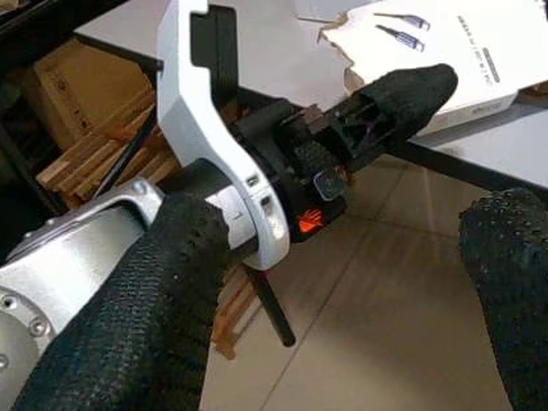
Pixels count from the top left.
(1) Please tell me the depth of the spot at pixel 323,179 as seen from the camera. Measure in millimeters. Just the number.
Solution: 227
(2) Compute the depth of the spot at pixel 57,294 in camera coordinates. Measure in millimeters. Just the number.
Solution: 187
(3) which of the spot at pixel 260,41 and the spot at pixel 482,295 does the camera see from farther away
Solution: spot at pixel 260,41
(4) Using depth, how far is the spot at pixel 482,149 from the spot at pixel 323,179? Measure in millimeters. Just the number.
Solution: 94
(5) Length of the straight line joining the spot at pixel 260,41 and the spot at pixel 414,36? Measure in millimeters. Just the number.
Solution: 192
